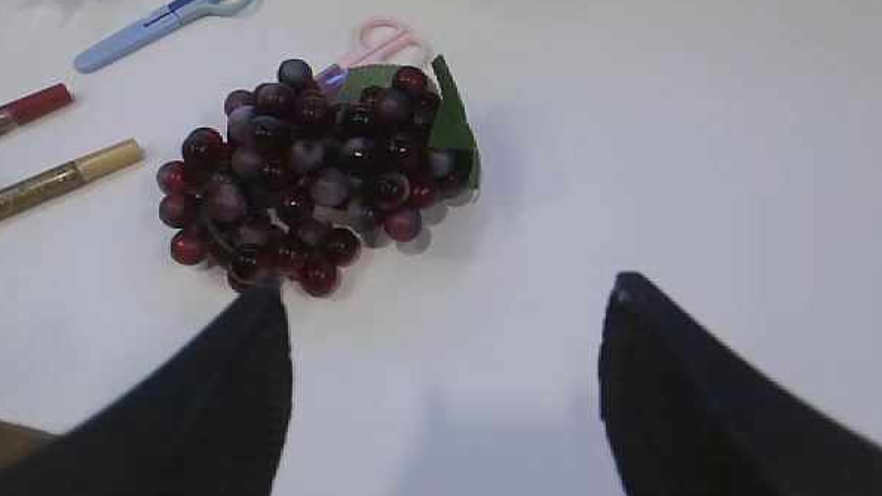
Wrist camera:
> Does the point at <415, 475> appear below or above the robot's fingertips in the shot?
below
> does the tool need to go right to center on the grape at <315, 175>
no
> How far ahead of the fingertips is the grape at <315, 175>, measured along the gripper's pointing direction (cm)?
~20.7 cm
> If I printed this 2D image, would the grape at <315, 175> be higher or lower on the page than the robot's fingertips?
higher
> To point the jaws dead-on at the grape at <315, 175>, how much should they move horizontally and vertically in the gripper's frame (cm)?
5.5 cm left and 8.3 cm down
